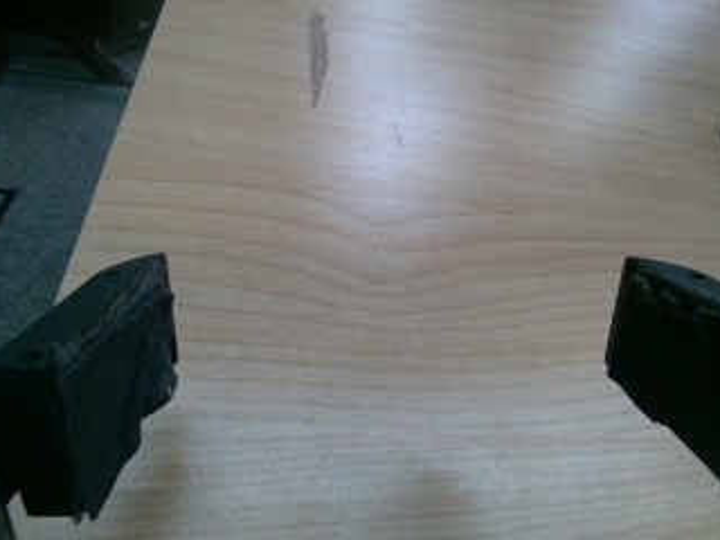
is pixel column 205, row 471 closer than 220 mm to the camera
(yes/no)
Yes.
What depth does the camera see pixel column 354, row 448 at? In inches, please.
Roughly 4.6 in from the viewpoint.
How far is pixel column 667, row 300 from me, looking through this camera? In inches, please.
It's 3.3 in away.
